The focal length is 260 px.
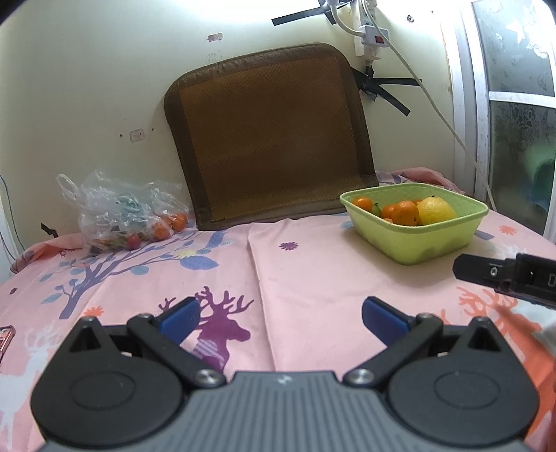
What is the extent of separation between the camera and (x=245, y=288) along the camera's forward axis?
0.885ft

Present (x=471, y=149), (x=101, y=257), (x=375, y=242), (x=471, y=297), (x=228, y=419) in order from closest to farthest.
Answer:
1. (x=228, y=419)
2. (x=471, y=297)
3. (x=375, y=242)
4. (x=101, y=257)
5. (x=471, y=149)

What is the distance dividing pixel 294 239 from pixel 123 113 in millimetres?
438

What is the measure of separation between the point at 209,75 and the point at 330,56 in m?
0.238

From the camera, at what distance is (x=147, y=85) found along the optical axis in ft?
1.316

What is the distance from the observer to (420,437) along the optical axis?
0.116ft

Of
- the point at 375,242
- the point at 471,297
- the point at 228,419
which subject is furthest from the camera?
the point at 375,242

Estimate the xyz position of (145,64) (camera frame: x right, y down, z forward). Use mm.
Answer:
(-285, -356, 381)

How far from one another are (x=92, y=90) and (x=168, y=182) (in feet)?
0.977

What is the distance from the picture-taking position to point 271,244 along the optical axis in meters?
0.363

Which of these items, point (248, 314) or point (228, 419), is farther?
point (248, 314)

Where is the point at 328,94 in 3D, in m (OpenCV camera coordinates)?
(0.085, -0.281, 0.440)

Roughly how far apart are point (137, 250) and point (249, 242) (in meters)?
0.227

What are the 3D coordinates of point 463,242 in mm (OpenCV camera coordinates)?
(226, 4, 269)

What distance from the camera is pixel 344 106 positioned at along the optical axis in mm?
453

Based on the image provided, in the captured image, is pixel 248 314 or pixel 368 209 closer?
pixel 248 314

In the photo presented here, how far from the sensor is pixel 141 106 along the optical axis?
0.417 metres

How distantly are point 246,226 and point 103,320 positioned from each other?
267 mm

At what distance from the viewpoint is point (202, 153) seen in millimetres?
468

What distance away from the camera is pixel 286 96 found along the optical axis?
436 millimetres

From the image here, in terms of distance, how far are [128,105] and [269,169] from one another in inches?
13.23

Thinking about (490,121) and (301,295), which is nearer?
(301,295)

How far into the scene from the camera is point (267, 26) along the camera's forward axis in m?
0.384
